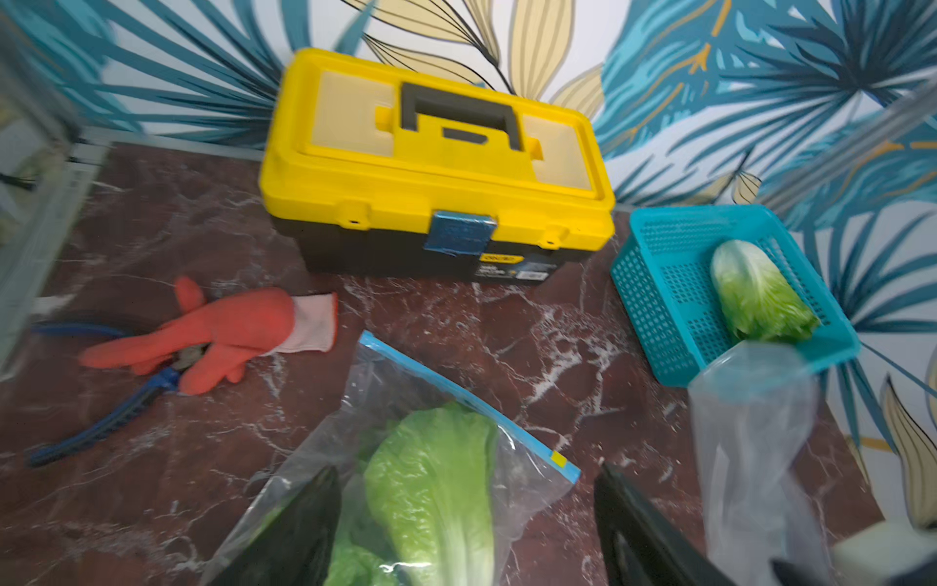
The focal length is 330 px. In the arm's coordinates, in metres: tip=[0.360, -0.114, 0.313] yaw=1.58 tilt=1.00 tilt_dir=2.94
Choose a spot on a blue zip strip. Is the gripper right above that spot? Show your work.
Blue zip strip: pixel (571, 472)
Spot straight below the gripper: (386, 481)
Error right in the picture ≈ 0.179 m
Error up in the picture ≈ 0.007 m
Picture right, in the arm's axes = (cos(yaw), sin(yaw)) = (cos(1.58), sin(1.58)) = (-0.009, 1.000)
Picture up, in the arm's axes = (-sin(yaw), cos(yaw)) = (-1.000, -0.009)
Move = error right × picture right + error up × picture up = 0.179 × (-0.009, 1.000) + 0.007 × (-1.000, -0.009) = (-0.009, 0.179) m
New position = tip + move = (0.360, -0.114) + (-0.009, 0.179) = (0.351, 0.065) m
Distance to move = √((-0.009)² + 0.179²) = 0.179 m
Lined up (within 0.02 m)? 0.179 ≥ 0.02, so no
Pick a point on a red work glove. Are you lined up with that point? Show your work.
Red work glove: pixel (258, 322)
Spot straight below the gripper: (386, 481)
Error right in the picture ≈ -0.143 m
Error up in the picture ≈ 0.138 m
Picture right, in the arm's axes = (cos(yaw), sin(yaw)) = (cos(1.58), sin(1.58)) = (-0.009, 1.000)
Picture up, in the arm's axes = (-sin(yaw), cos(yaw)) = (-1.000, -0.009)
Move = error right × picture right + error up × picture up = -0.143 × (-0.009, 1.000) + 0.138 × (-1.000, -0.009) = (-0.137, -0.144) m
New position = tip + move = (0.360, -0.114) + (-0.137, -0.144) = (0.223, -0.258) m
Distance to move = √((-0.137)² + (-0.144)²) = 0.199 m
Lined up (within 0.02 m)? 0.199 ≥ 0.02, so no
